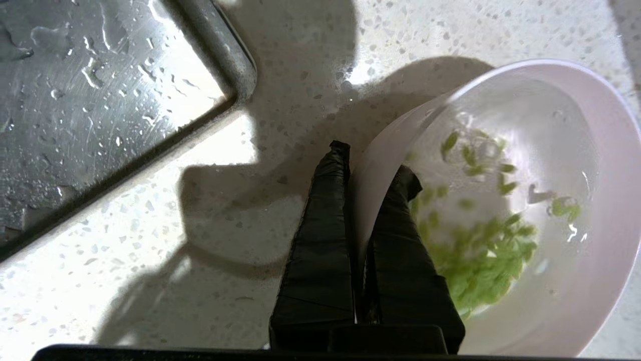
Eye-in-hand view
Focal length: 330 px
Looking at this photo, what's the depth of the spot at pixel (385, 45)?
14.5 cm

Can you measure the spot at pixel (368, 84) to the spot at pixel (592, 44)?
11.8 cm

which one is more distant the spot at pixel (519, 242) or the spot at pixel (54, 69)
The spot at pixel (519, 242)

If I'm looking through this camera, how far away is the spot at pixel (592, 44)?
16.3 cm

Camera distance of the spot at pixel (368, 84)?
14.8 cm

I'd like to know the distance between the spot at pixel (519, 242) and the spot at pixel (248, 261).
13.1 cm

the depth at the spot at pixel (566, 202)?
15.3 cm

